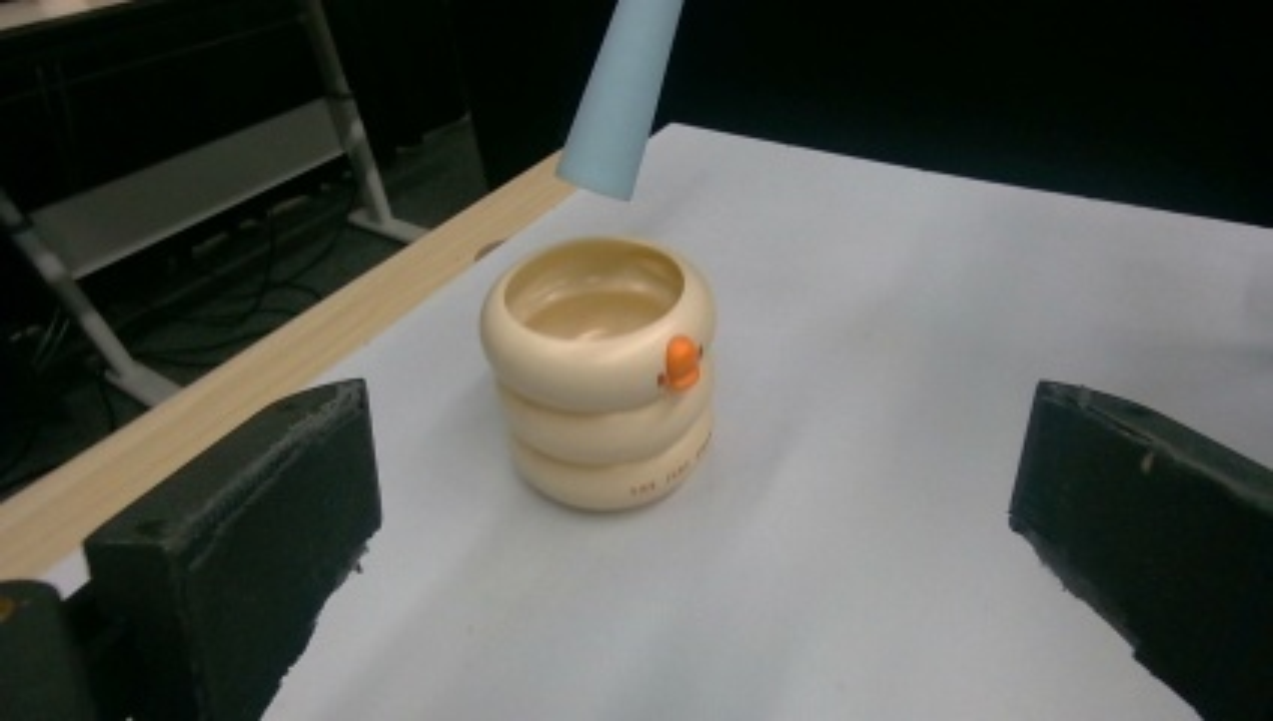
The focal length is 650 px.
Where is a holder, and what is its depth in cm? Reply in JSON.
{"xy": [601, 371], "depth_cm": 25.1}
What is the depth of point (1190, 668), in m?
0.066
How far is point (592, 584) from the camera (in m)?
0.285
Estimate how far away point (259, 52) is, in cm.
150.5
